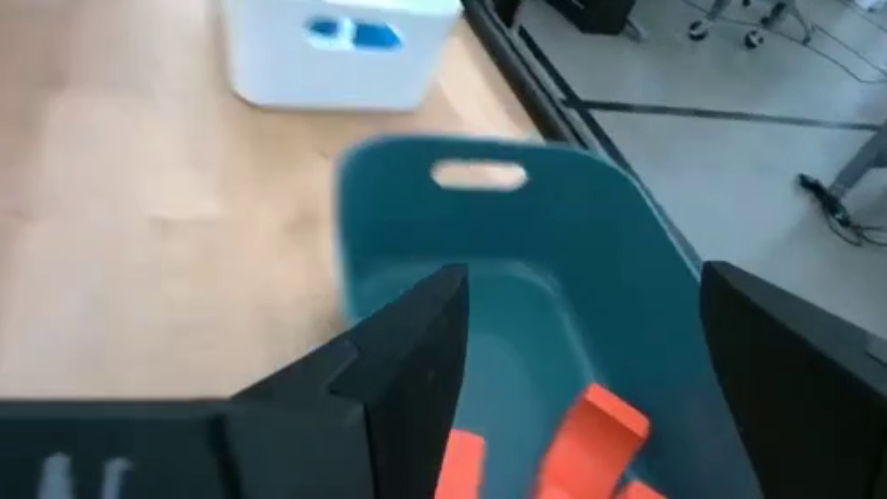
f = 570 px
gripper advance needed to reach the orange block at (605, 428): 8.6 cm
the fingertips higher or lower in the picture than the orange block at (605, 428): higher
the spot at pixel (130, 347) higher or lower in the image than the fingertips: lower
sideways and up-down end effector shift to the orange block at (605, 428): 2.2 cm right, 11.7 cm down
